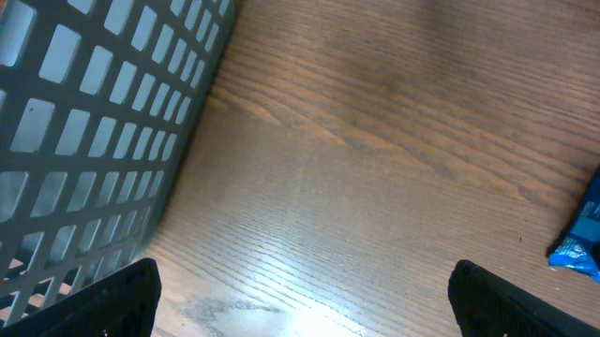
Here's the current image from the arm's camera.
jaw tips to the blue packet at pixel (572, 256) forward along the approach axis - 0.136 m.
side offset from the fingertips to the blue packet at pixel (572, 256) - Right: 0.240 m.
